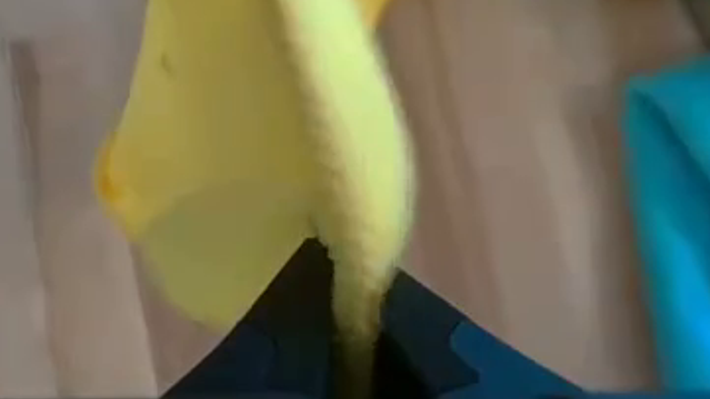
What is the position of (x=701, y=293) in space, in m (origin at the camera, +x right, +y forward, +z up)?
(0.167, 0.337, -0.045)

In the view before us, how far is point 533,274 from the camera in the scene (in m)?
0.339

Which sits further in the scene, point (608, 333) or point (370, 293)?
point (608, 333)

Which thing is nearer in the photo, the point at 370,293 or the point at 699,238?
the point at 370,293

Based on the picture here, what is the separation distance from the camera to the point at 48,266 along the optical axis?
1.066 feet

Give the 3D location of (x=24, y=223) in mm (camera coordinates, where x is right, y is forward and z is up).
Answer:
(-177, 324, -13)

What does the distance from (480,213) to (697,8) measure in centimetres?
15.1

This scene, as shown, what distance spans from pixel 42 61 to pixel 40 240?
0.317ft

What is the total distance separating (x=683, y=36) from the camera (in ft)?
1.113

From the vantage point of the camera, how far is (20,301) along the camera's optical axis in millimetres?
325

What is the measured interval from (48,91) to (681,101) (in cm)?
32.2

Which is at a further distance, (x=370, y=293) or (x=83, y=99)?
(x=83, y=99)

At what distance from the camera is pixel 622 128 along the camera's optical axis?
0.339 meters

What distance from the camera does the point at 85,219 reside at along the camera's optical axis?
0.325 m

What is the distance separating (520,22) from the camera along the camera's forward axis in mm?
335

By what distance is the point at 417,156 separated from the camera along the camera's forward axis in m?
0.334

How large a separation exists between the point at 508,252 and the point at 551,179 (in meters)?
0.043

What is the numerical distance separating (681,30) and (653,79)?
0.102 ft

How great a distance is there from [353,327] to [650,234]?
0.964ft

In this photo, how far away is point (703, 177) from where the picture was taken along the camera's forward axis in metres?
0.333

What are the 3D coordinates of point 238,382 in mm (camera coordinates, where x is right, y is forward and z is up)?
(-11, 61, -17)
